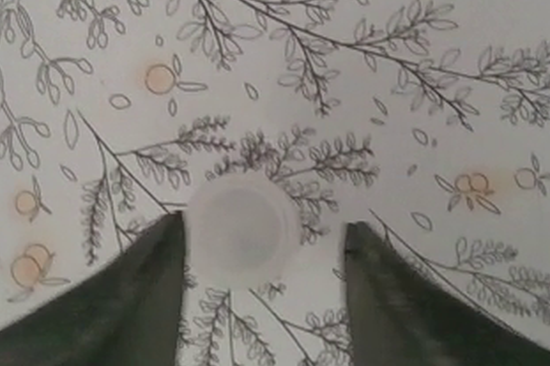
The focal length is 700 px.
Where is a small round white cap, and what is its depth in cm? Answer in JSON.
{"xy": [239, 228], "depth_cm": 20.0}
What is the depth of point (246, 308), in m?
0.198
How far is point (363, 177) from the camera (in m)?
0.198
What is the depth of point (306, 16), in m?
0.205
